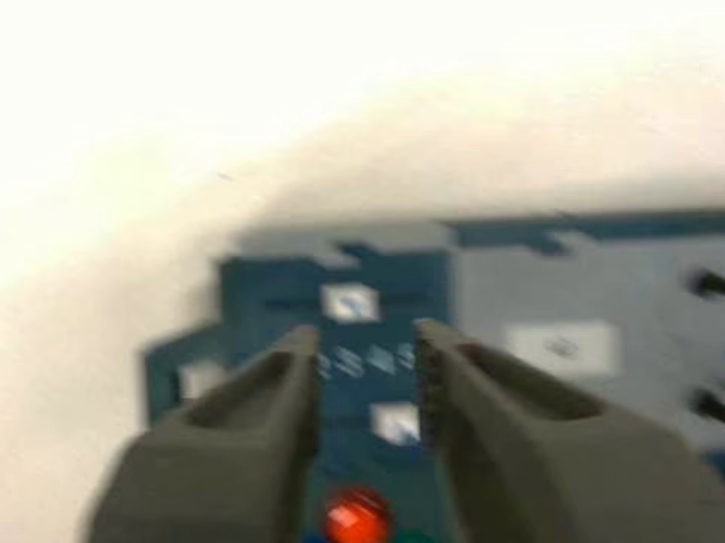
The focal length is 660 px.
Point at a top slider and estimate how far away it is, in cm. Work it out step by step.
Position in the image: (348, 303)
Opposite edges: (321, 303), (379, 303)
Apparent span = 379 − 321 = 58 px
True span ≈ 2.6 cm
Distance = focal length × true span ÷ apparent span = 660 × 2.6 ÷ 58 = 29.6 cm
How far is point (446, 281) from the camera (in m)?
0.30
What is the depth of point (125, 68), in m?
0.39
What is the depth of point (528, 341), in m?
0.30
